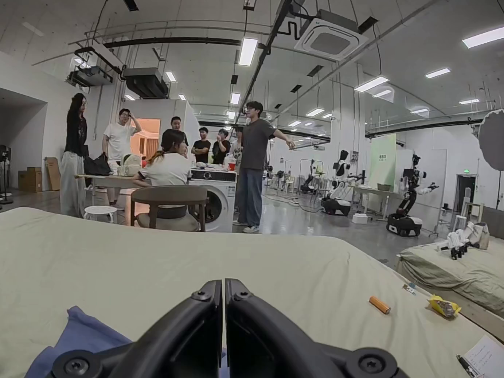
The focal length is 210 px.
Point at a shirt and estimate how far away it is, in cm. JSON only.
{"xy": [257, 133], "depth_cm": 277.3}
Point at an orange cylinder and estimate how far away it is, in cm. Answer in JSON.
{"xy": [374, 301], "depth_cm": 43.0}
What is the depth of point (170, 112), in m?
6.642
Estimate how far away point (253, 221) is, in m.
2.893
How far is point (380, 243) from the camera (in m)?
2.563
